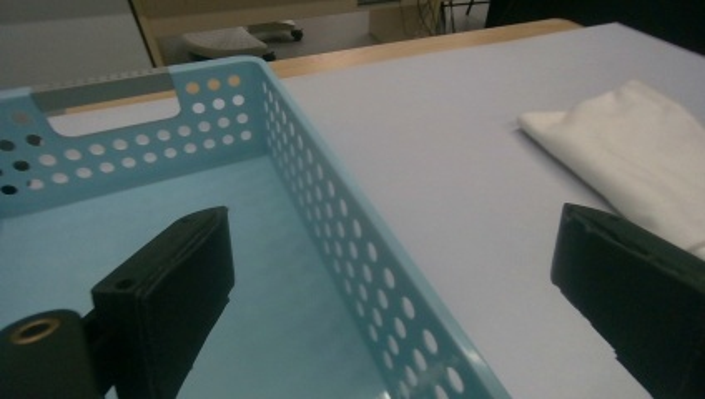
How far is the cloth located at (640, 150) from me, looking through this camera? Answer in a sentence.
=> Measured from the camera, the cloth located at (640, 150) is 35.0 cm away.
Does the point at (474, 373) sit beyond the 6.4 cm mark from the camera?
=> Yes.
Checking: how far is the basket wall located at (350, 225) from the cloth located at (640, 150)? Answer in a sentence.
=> The distance from the basket wall located at (350, 225) to the cloth located at (640, 150) is 33.5 cm.
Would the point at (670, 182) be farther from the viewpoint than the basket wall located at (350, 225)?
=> Yes.
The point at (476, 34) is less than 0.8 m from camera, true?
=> Yes.
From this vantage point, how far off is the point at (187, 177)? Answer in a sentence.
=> The depth of the point at (187, 177) is 29.1 cm.
